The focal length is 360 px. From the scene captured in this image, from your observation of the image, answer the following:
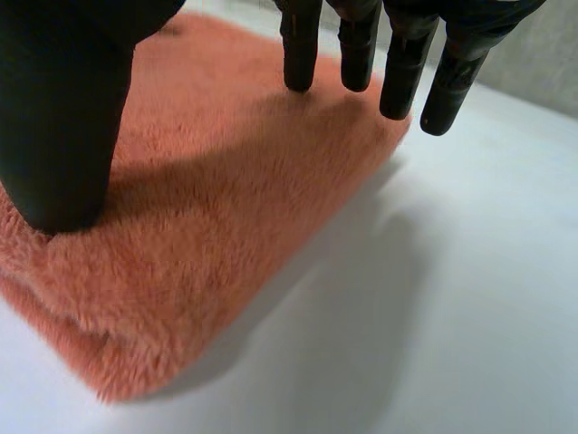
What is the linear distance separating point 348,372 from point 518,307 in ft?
0.401

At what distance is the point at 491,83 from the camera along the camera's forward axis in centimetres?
53.1

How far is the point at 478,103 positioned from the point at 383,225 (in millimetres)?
289

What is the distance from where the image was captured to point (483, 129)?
37.1cm

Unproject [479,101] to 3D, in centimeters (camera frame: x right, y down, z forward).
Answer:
(24.5, -14.9, 45.5)

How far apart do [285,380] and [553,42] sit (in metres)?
0.552

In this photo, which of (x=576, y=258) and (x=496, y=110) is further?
(x=496, y=110)

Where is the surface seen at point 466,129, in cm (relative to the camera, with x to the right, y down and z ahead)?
(18.3, -9.1, 36.6)

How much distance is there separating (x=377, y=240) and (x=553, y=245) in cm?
13.5

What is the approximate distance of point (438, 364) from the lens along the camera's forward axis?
19.5 cm

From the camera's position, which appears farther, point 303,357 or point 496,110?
point 496,110

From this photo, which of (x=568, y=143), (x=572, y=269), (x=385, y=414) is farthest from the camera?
(x=568, y=143)

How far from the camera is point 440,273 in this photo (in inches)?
9.31

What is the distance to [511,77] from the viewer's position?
0.512 meters

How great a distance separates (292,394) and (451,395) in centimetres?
8.3

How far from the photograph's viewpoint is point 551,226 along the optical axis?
0.276 m

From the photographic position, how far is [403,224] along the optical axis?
26.3 cm

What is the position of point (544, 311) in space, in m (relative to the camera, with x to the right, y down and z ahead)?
(0.161, 0.060, 0.225)

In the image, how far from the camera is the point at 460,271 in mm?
239

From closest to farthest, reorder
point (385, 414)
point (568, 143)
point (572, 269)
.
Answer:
point (385, 414), point (572, 269), point (568, 143)

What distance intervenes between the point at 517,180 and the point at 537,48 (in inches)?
11.57

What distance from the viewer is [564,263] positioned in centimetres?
25.3
